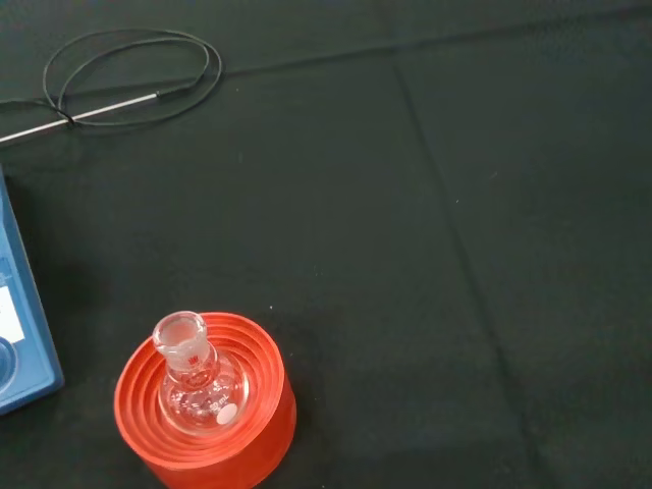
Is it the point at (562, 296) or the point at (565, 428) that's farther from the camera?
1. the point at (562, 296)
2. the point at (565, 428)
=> 1.
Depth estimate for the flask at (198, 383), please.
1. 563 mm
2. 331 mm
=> 2.
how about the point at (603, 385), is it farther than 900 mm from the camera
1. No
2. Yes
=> 1.
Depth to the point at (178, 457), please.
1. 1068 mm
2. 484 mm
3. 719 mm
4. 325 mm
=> 4.
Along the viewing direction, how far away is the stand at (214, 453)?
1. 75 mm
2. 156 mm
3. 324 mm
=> 3.
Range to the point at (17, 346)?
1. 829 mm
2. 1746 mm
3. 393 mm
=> 3.
